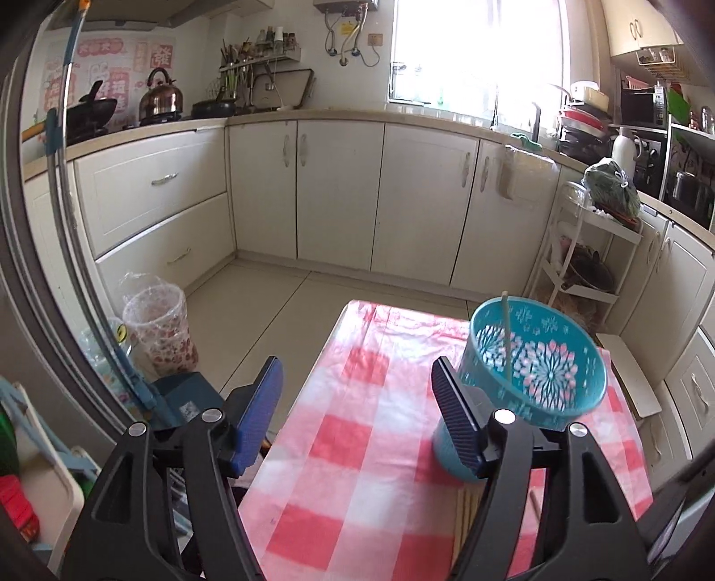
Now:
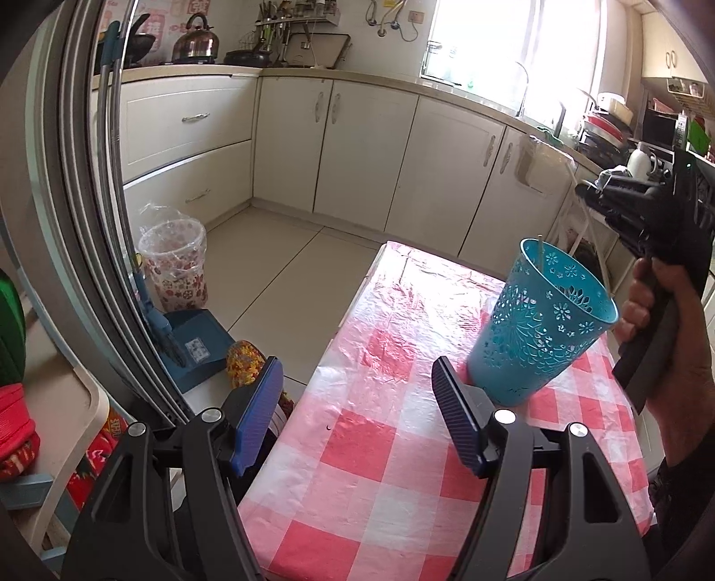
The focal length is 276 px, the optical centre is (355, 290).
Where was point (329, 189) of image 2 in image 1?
[310, 234]
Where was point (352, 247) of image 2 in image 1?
[340, 290]
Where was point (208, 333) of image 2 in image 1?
[200, 396]
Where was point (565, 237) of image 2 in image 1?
[558, 245]
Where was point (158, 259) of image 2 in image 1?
[141, 329]
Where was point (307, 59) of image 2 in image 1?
[274, 100]
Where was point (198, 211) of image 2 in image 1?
[181, 271]
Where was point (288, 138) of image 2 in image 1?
[262, 187]
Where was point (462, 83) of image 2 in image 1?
[431, 101]
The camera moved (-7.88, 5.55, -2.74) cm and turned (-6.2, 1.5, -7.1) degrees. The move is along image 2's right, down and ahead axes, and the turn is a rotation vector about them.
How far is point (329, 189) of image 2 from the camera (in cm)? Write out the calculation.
In image 1: (310, 234)
Lens distortion: small
With the camera's turn undone = (310, 234) rotated by (6.2, -1.5, 7.1) degrees = (311, 196)
Disparity in x = 311 − 329 = -18 px
Pixels from centre = 311 − 355 = -44 px
Depth = (focal length × move right − pixels from centre × move ahead) / disparity = (276 × (-7.88) − (-44) × (-2.74)) / (-18) = (-2174.88 − 120.56) / (-18) = -2295.44 / (-18) = 127.5 cm
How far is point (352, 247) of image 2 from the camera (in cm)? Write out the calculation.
In image 1: (340, 290)
Lens distortion: small
With the camera's turn undone = (340, 290) rotated by (6.2, -1.5, 7.1) degrees = (335, 258)
Disparity in x = 335 − 352 = -17 px
Pixels from centre = 335 − 355 = -20 px
Depth = (focal length × move right − pixels from centre × move ahead) / disparity = (276 × (-7.88) − (-20) × (-2.74)) / (-17) = (-2174.88 − 54.8) / (-17) = -2229.68 / (-17) = 131.2 cm
